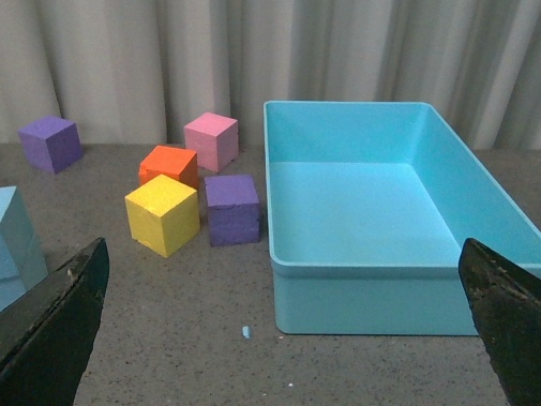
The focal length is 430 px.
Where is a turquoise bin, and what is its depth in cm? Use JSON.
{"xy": [379, 194], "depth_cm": 58.9}
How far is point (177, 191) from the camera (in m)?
0.493
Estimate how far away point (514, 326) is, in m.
0.081
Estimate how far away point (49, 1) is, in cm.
63.1
